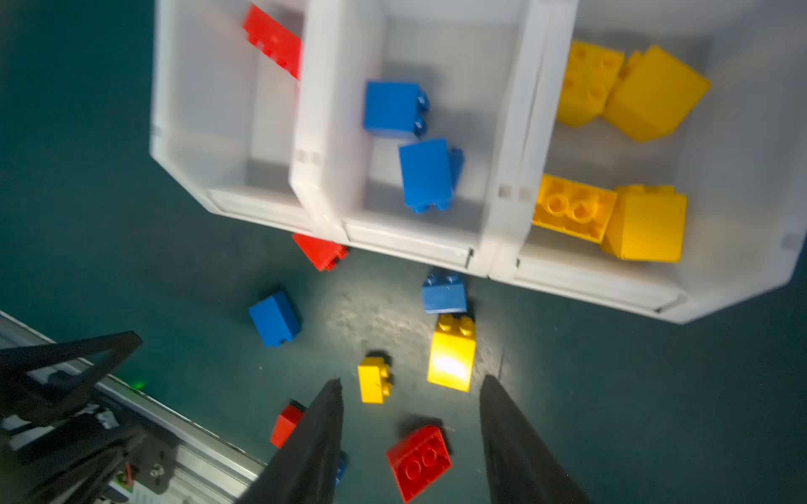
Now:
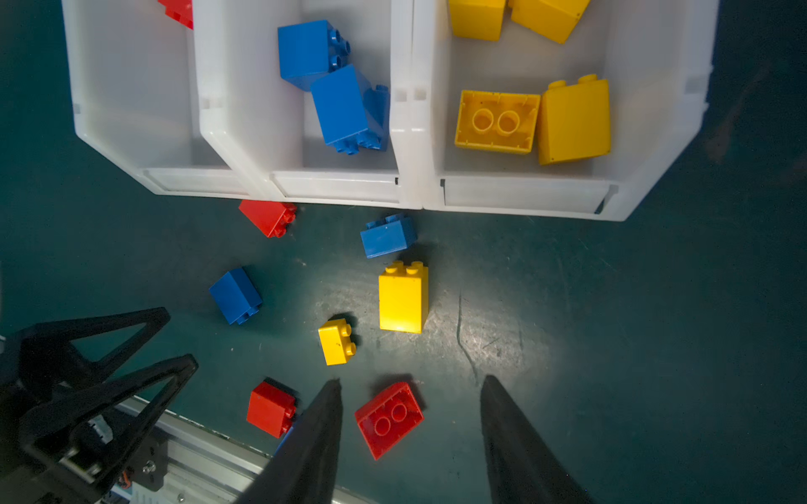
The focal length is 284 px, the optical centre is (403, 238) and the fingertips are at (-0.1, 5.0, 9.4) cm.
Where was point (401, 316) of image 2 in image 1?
[451, 373]
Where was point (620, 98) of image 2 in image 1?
[695, 214]
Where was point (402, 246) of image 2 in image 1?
[462, 308]
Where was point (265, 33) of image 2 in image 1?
[355, 86]
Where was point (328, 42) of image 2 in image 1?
[417, 105]
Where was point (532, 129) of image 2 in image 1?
[605, 223]
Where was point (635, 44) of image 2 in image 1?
[721, 172]
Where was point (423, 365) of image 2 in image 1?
[456, 413]
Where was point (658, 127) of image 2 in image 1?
[746, 266]
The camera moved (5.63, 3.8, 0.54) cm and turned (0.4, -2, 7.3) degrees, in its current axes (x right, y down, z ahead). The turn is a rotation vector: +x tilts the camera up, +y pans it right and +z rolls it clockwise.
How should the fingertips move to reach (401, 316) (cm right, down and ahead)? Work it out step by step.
Match in image 1: (451, 373)
Lens distortion: small
Corrected for the turn = (451, 373) rotated by (-0.4, 2, -7.3) degrees = (479, 369)
Shift in x = 479 - 401 = 78 px
Pixels from centre = 479 - 403 = 76 px
Depth = (focal length * move right - pixels from centre * move ahead) / shift = (284 * 5.63 - 76 * 0.54) / 78 = (1598.92 - 41.04) / 78 = 1557.88 / 78 = 20.0 cm
Right of the camera ≈ -0.1 cm
Down from the camera ≈ 5.1 cm
Offset = (right, down, depth) - fingertips = (-0.1, 5.1, 20.0) - (-0.1, 5.0, 9.4) = (0.0, 0.1, 10.6) cm
Between the fingers? no
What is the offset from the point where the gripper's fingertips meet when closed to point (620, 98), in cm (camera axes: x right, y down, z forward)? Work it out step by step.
Match in image 1: (695, 214)
Lens distortion: small
Corrected for the turn = (695, 214) rotated by (-0.4, 2, -7.3) degrees = (710, 176)
Shift in x = 710 - 620 = 90 px
Pixels from centre = 710 - 403 = 307 px
Depth = (focal length * move right - pixels from centre * move ahead) / shift = (284 * 5.63 - 307 * 0.54) / 90 = (1598.92 - 165.78) / 90 = 1433.14 / 90 = 15.9 cm
Right of the camera ≈ 12.2 cm
Down from the camera ≈ -7.4 cm
Offset = (right, down, depth) - fingertips = (12.2, -7.4, 15.9) - (-0.1, 5.0, 9.4) = (12.3, -12.4, 6.5) cm
Between the fingers? no
